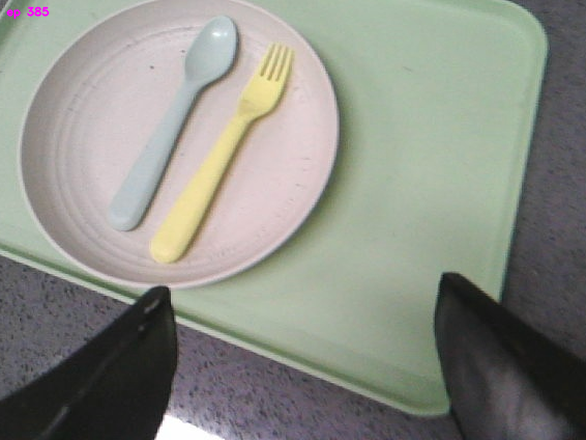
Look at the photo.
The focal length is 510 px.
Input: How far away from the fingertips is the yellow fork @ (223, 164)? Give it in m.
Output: Approximately 0.213 meters
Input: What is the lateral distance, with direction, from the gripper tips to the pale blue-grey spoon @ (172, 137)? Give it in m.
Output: Left 0.087 meters
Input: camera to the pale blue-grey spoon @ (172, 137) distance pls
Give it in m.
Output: Approximately 0.329 meters
